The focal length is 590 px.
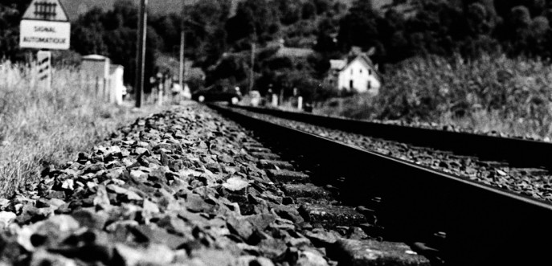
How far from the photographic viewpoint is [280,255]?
2.34 m

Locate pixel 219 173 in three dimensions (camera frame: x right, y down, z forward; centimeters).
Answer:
(-41, 29, 436)

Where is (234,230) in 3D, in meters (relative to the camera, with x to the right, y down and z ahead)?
(-0.17, 0.41, 2.49)

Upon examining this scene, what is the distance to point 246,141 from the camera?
27.1 ft

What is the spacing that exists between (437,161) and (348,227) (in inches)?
162

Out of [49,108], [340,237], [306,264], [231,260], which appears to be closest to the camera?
[231,260]

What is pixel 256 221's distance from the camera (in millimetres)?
2826

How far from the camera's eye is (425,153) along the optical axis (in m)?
8.21

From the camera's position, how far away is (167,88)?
3697 centimetres

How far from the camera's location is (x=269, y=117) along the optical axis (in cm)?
1852

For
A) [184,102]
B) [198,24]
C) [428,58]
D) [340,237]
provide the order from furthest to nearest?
[198,24] > [184,102] > [428,58] > [340,237]

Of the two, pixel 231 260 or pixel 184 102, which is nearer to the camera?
pixel 231 260

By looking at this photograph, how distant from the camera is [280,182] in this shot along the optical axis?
4.63 metres

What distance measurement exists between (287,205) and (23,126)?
14.6 feet

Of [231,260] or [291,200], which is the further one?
[291,200]

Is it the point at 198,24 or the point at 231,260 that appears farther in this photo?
the point at 198,24

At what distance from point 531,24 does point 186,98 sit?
56117 millimetres

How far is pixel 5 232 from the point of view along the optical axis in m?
1.99

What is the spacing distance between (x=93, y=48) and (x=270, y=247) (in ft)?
258

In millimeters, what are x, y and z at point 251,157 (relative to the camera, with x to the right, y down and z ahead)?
(-257, 257, 6129)

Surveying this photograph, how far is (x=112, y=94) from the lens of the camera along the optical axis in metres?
21.5

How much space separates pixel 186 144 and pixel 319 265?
3357 millimetres

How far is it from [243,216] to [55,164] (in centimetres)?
283
